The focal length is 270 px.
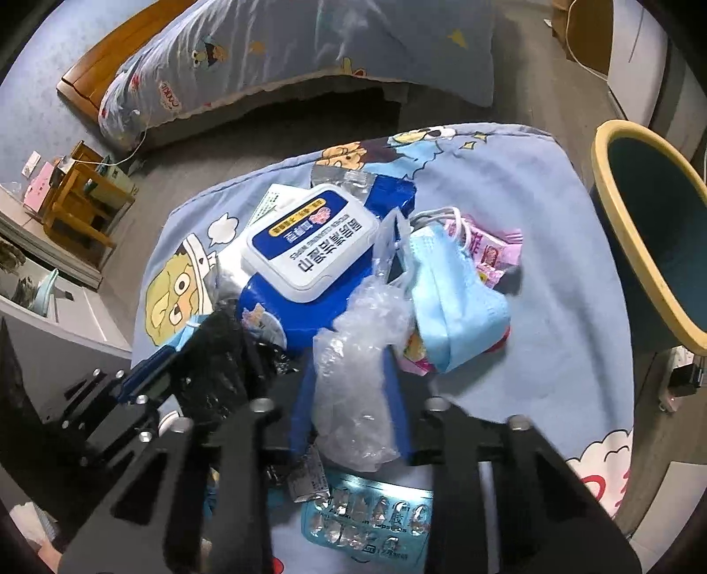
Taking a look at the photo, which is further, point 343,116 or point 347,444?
point 343,116

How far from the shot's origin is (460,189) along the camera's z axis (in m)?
0.195

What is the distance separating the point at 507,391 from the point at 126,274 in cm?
116.2

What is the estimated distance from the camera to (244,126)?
2.728ft

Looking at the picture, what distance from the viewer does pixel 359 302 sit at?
5.50 inches

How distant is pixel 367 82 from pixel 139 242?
968 millimetres

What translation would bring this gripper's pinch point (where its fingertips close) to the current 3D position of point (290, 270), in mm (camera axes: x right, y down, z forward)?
(-34, -47, 22)

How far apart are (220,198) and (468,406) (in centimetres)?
33.5

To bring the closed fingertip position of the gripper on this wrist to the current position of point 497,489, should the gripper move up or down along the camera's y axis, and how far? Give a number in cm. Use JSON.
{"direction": "down", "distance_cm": 2.5}

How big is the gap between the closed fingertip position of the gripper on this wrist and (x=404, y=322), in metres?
0.033

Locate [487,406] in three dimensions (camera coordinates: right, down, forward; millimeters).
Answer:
(86, 74, 143)

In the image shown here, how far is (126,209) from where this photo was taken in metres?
1.029

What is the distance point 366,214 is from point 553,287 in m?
0.141

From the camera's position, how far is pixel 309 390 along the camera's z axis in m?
0.098

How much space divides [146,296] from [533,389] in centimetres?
42.1

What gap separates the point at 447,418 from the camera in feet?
0.231

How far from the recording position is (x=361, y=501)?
5.44 inches

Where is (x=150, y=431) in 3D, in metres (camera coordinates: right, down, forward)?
(-0.106, 0.076, 0.101)

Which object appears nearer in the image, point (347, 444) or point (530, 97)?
point (347, 444)

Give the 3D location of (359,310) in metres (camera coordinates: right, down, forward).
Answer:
(0.005, 0.010, 0.136)

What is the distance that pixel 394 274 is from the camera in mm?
152

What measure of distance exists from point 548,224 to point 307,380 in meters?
0.195

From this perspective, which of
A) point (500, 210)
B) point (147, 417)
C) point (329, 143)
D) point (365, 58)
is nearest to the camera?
point (147, 417)

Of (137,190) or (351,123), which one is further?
(137,190)

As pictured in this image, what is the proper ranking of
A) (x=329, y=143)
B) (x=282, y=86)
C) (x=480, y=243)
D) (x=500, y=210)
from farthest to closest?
(x=329, y=143) → (x=282, y=86) → (x=500, y=210) → (x=480, y=243)

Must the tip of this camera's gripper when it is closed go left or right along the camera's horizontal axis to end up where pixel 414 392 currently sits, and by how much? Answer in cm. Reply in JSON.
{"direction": "right", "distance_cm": 2.1}

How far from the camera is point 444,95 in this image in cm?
40.9
